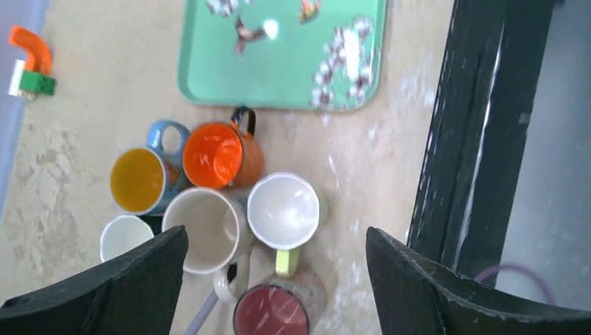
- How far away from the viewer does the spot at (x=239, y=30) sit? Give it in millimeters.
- 522 millimeters
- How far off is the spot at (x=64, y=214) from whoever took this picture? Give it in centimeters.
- 57.5 centimeters
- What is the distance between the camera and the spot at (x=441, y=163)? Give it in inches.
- 17.1 inches
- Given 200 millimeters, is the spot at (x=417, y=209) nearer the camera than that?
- no
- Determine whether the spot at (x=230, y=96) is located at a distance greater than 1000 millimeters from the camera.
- no
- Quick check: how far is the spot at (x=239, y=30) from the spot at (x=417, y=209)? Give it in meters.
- 0.371 meters
